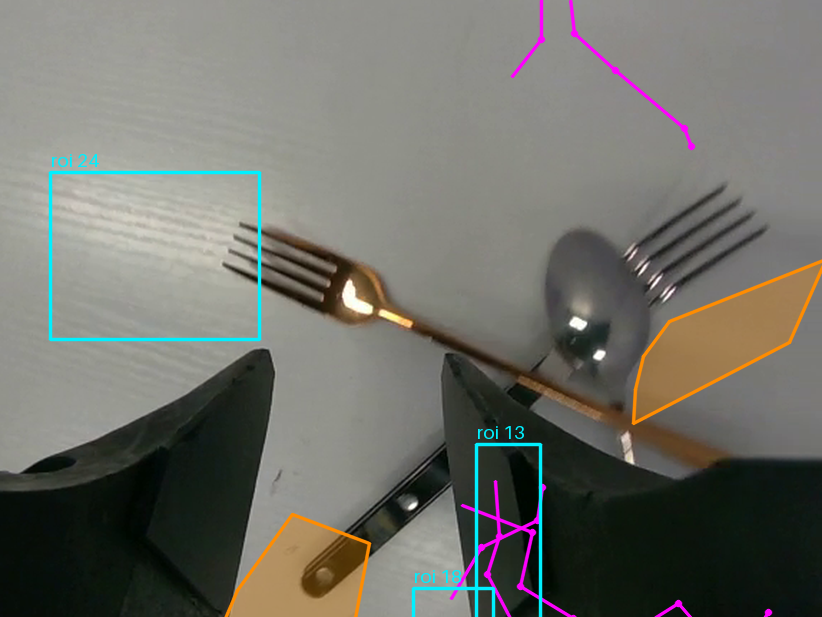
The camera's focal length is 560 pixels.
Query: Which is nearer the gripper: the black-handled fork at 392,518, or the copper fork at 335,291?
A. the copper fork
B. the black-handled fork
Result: A
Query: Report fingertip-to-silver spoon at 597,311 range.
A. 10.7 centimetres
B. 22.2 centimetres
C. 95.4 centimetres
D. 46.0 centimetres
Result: A
